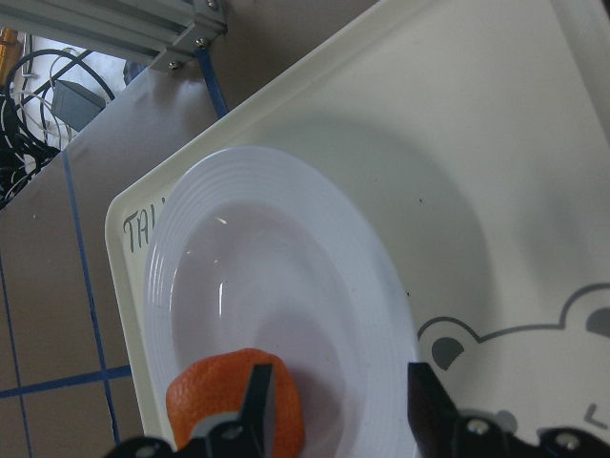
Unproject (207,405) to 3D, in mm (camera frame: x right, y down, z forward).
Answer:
(-48, 85, 214)

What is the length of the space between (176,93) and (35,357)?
40.1 centimetres

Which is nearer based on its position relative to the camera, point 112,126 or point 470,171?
point 470,171

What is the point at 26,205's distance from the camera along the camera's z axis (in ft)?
1.75

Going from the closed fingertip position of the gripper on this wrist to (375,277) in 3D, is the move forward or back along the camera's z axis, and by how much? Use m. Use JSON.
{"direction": "forward", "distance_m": 0.048}

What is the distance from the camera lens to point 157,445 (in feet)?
0.35

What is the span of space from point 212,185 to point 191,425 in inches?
5.24

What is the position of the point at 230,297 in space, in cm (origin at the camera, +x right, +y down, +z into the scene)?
(-5.1, 4.5, 29.5)

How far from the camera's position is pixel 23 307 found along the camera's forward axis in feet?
1.82

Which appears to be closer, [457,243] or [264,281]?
[457,243]

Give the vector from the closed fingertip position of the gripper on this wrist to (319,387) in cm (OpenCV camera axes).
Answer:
(-0.4, 3.3, 9.3)

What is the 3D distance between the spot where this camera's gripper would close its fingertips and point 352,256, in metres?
0.07

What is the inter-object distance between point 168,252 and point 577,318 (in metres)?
0.24

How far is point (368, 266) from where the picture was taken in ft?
0.69

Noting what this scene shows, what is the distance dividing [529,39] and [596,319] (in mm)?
118

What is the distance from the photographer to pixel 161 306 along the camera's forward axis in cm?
31.1

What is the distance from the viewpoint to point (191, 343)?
1.003ft

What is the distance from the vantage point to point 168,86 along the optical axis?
1.132ft

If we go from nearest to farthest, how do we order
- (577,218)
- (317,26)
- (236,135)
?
1. (577,218)
2. (317,26)
3. (236,135)

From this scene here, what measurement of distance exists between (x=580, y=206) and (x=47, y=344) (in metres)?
0.55

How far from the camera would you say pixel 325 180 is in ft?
0.72

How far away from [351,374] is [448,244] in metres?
0.09

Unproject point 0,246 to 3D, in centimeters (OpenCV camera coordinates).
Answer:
(-41.3, 2.4, 59.5)

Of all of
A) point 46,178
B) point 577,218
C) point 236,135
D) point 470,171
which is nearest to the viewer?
point 577,218

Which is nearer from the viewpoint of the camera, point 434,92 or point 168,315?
point 434,92

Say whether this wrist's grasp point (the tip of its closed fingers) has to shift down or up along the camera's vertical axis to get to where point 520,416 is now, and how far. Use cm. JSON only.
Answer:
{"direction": "down", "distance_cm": 2.5}

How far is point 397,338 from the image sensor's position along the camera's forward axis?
0.20m
